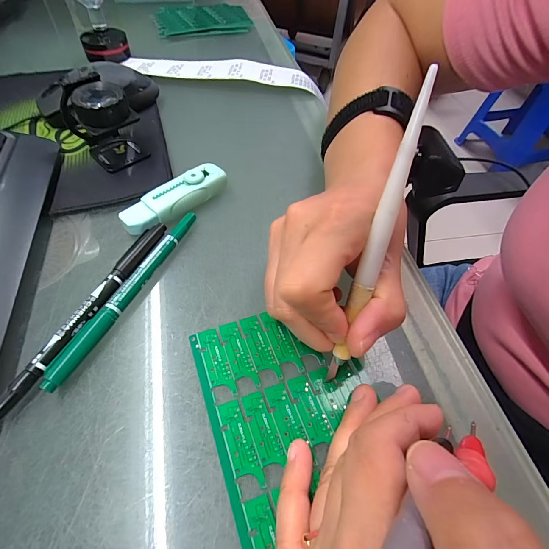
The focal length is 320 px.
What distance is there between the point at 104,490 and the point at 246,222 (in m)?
0.18

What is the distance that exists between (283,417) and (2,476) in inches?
5.25

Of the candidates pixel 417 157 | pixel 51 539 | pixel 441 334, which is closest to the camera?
pixel 51 539

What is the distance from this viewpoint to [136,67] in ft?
1.27

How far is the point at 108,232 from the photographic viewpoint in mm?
230

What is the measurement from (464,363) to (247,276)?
142 millimetres

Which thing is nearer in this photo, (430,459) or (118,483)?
(430,459)

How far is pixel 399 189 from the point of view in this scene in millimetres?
144

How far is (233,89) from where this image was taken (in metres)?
0.36

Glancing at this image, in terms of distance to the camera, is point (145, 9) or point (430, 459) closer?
point (430, 459)

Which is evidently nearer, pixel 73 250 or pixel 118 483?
pixel 118 483

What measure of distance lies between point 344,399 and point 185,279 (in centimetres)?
12.1

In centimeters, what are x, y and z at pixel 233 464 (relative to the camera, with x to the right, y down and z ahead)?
(-2.0, 9.0, 14.7)

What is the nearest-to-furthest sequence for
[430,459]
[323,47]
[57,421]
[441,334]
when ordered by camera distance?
[430,459] < [57,421] < [441,334] < [323,47]

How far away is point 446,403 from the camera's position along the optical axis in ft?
0.59

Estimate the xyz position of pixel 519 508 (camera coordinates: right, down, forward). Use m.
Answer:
(0.114, 0.109, 0.152)

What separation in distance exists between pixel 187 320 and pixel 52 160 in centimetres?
19.3

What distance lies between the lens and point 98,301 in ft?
0.61

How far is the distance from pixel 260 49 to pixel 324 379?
18.26 inches

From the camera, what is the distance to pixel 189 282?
0.682 ft

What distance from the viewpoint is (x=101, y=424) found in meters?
0.15

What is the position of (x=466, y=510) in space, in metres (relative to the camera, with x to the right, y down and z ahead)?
(0.044, 0.054, 0.074)

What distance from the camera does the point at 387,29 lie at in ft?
0.89
